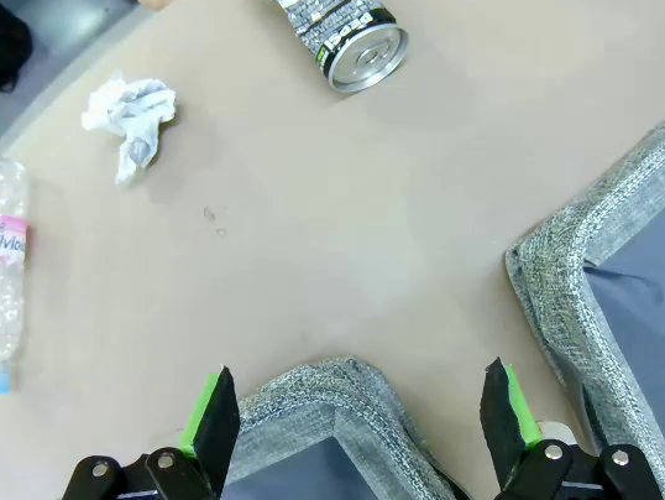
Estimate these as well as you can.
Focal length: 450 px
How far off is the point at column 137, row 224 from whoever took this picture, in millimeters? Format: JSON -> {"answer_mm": 271}
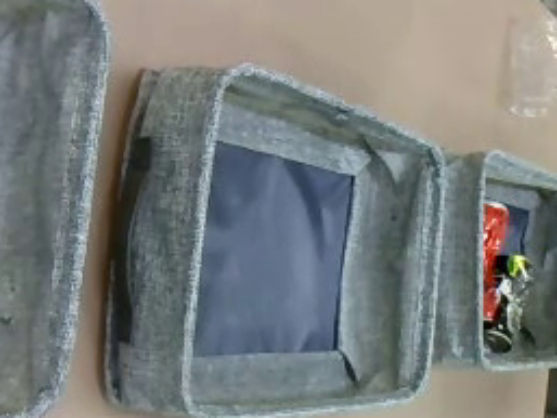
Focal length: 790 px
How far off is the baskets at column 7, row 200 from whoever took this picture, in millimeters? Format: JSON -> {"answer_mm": 430}
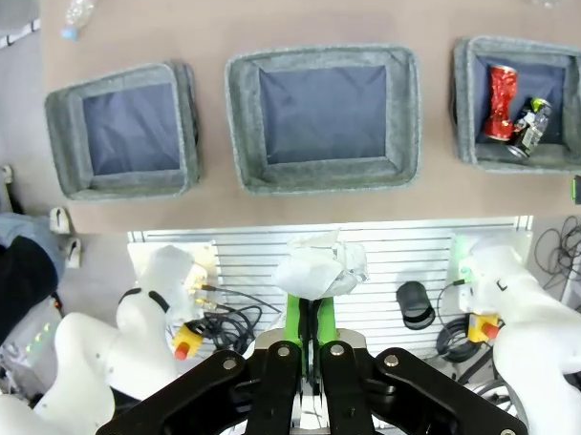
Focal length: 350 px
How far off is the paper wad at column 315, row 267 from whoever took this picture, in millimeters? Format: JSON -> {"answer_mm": 131}
